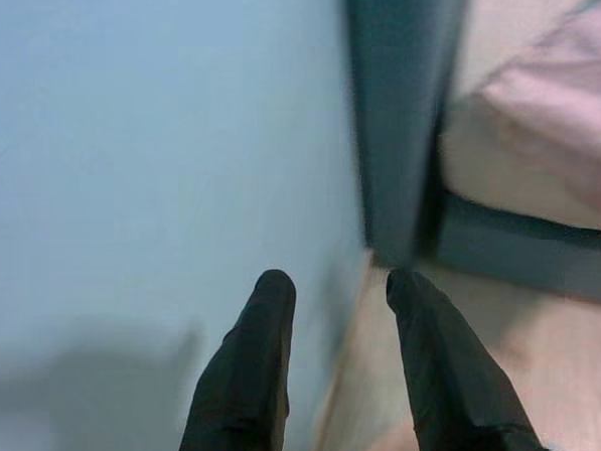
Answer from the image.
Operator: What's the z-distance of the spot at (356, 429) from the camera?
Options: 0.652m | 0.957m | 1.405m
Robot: 0.652m
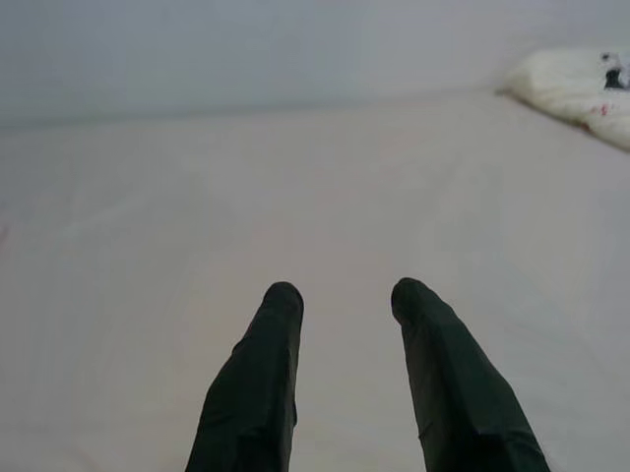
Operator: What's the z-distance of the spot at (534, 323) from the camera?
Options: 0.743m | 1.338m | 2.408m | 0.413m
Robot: 0.413m
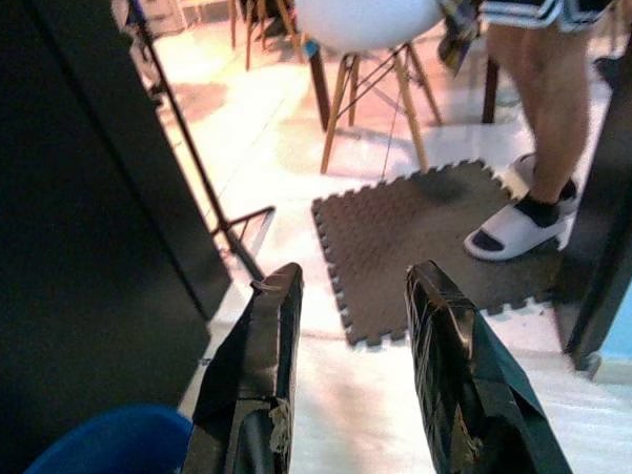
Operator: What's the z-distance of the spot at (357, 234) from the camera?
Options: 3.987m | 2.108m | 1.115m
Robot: 1.115m
